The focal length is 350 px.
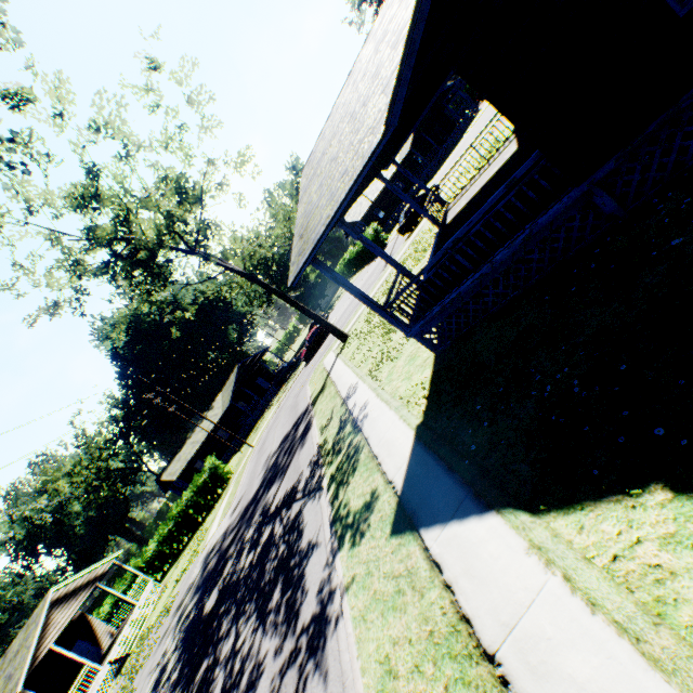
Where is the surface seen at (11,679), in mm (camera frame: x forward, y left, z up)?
(19656, 19011, -18888)

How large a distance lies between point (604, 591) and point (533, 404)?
9.04ft

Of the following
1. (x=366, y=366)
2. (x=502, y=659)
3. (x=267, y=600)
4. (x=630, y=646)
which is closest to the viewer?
(x=630, y=646)

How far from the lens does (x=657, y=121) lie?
17.6 feet

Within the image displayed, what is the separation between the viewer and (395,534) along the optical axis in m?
6.37

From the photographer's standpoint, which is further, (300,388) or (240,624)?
(300,388)

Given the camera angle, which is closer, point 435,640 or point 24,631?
point 435,640

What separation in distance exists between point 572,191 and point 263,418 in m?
39.3

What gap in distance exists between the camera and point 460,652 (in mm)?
4016

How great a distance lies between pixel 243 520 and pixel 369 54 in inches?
788

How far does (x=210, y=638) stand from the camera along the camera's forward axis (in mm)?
11656

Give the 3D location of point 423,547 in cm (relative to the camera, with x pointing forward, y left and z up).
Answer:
(555, -124, -322)

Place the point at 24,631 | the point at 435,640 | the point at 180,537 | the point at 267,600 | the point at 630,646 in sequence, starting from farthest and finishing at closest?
1. the point at 180,537
2. the point at 24,631
3. the point at 267,600
4. the point at 435,640
5. the point at 630,646

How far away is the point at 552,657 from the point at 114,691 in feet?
93.1

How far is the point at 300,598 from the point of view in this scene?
818cm

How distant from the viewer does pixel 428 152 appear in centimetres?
5131

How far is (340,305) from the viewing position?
150ft

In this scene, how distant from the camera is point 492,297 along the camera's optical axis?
9.12 metres

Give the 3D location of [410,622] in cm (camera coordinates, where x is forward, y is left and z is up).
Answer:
(488, -91, -388)

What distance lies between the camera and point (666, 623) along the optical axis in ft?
9.27

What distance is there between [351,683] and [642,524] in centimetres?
483

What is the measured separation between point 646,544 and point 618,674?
1.10 meters

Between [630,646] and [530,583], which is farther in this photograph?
[530,583]
